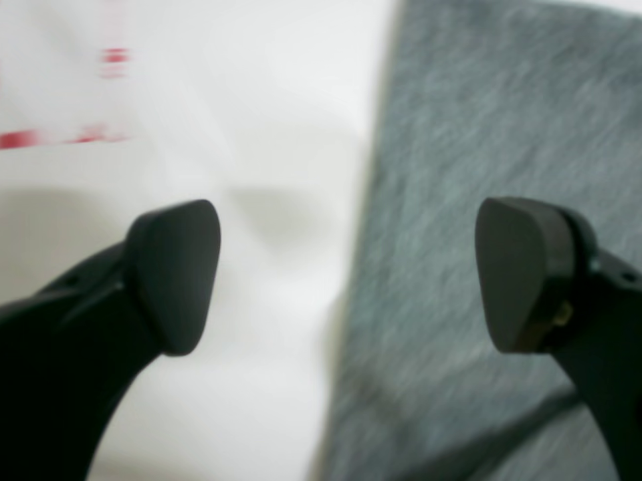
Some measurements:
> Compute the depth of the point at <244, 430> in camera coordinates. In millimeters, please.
189 millimeters or so.
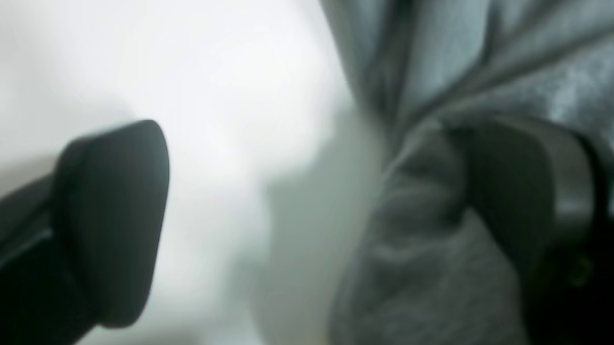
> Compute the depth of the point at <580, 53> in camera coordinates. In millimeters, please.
107 millimeters or so.
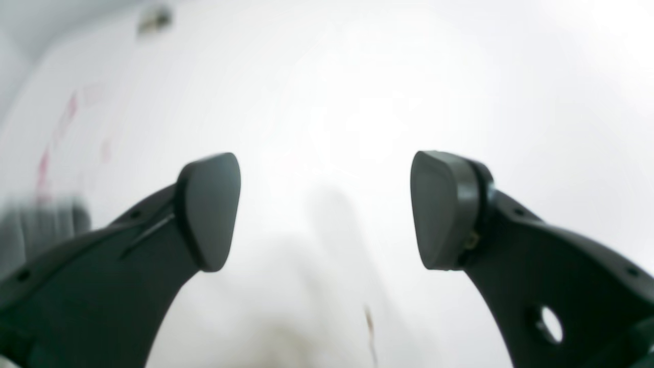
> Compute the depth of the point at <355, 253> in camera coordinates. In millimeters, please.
187 millimeters or so.
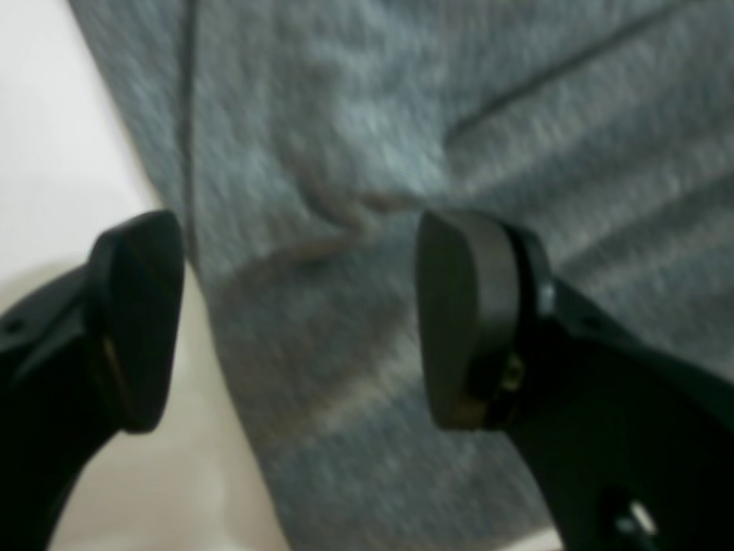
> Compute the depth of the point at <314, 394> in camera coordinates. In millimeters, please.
154 millimeters or so.
